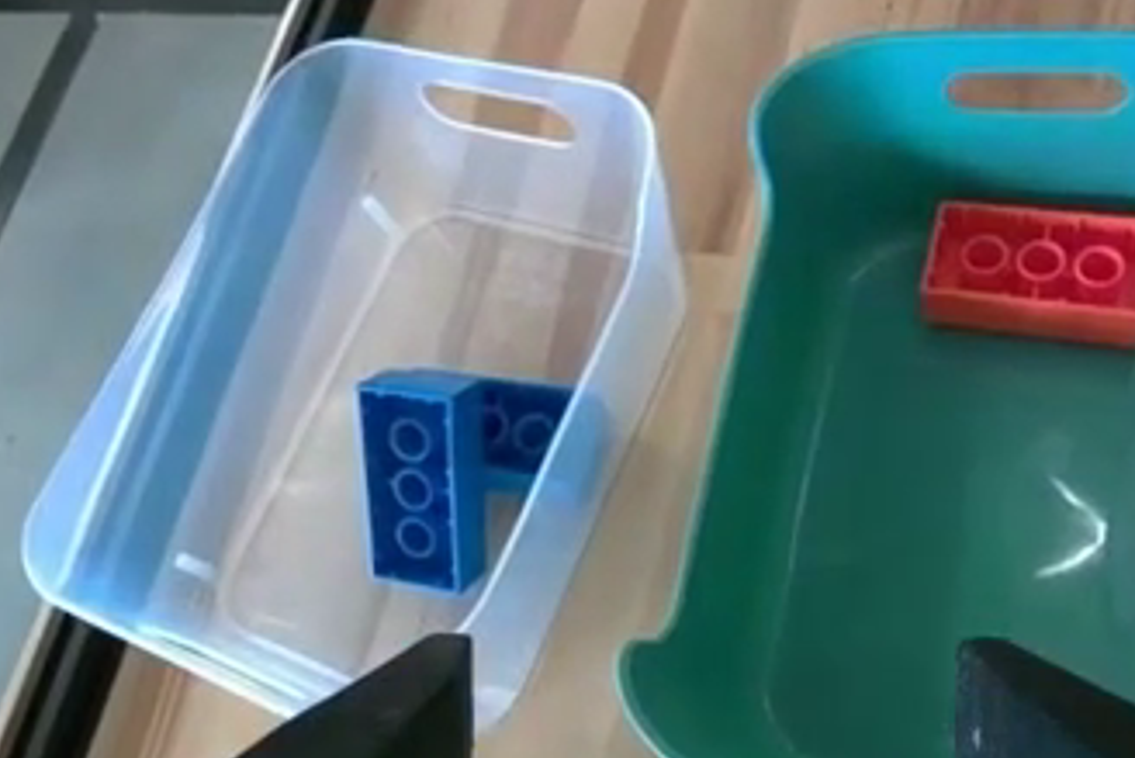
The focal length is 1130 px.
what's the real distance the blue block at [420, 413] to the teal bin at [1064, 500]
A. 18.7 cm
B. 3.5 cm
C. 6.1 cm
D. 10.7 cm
A. 18.7 cm
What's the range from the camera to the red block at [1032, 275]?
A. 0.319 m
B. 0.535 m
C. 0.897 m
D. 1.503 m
A. 0.319 m
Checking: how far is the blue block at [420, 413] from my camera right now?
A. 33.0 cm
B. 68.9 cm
A. 33.0 cm
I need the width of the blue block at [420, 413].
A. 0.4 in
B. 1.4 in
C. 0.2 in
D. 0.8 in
B. 1.4 in
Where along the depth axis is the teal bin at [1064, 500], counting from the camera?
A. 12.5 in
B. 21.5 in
A. 12.5 in
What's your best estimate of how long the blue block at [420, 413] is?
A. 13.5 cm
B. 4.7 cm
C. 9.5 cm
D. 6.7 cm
D. 6.7 cm
